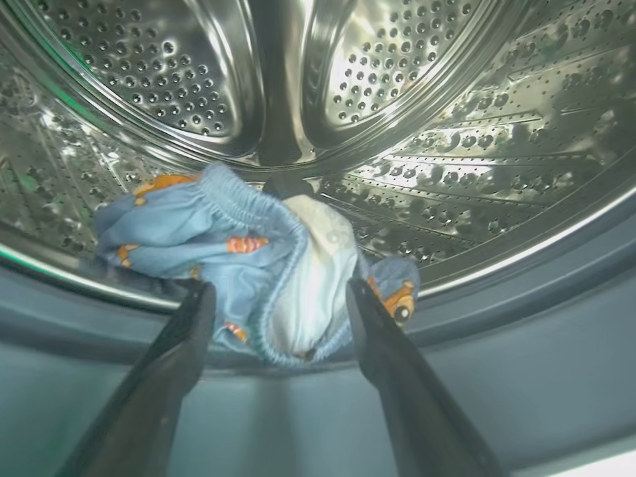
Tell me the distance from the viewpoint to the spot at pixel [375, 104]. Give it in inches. 14.8 inches
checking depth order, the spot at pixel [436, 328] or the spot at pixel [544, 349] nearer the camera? the spot at pixel [544, 349]
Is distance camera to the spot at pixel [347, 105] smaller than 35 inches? yes
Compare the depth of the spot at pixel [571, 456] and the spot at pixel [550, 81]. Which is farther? the spot at pixel [550, 81]
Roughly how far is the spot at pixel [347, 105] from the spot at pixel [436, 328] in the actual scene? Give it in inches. 11.5 inches
